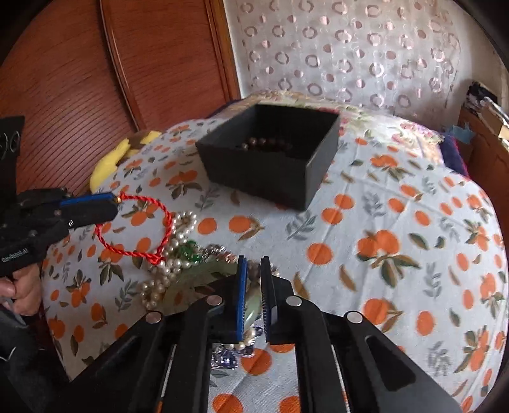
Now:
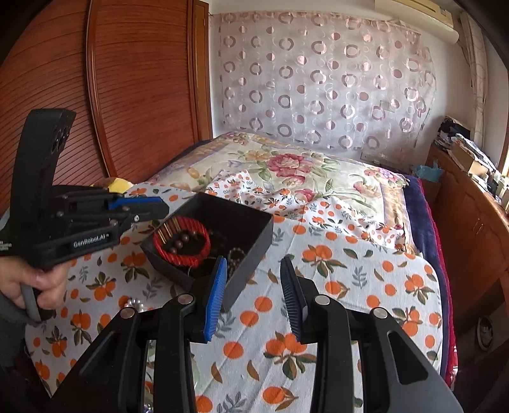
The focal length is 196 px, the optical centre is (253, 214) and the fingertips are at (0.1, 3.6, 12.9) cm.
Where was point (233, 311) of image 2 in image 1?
[312, 209]
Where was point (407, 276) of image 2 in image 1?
[467, 194]
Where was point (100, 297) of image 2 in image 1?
[138, 222]
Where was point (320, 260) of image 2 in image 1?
[389, 166]
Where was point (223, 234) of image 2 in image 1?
[286, 142]
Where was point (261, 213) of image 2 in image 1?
[328, 113]
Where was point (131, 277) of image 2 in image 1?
[179, 193]
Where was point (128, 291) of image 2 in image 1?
[176, 207]
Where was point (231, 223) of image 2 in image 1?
[293, 130]
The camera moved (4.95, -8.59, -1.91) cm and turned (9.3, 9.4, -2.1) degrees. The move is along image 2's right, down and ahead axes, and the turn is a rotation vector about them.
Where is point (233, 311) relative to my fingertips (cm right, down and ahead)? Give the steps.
Match in image 1: (312, 209)
Lens distortion: too large to triangulate
Depth: about 20.9 cm
Right of the camera: about -2.3 cm
Down from the camera: about 11.3 cm
Offset = (right, down, depth) - fingertips = (-2.3, 11.3, 20.9) - (0.1, 3.6, 12.9) = (-2.4, 7.7, 8.0) cm
Would the fingertips close on that exact spot? no
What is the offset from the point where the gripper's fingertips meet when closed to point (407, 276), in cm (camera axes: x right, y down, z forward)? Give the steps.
Match in image 1: (467, 194)
Lens distortion: too large to triangulate
Depth: about 22.3 cm
Right of the camera: about 23.8 cm
Down from the camera: about 9.6 cm
Offset = (right, down, depth) - fingertips = (23.8, 9.6, 22.3) - (0.1, 3.6, 12.9) = (23.7, 6.0, 9.4) cm
Would the fingertips close on that exact spot? no
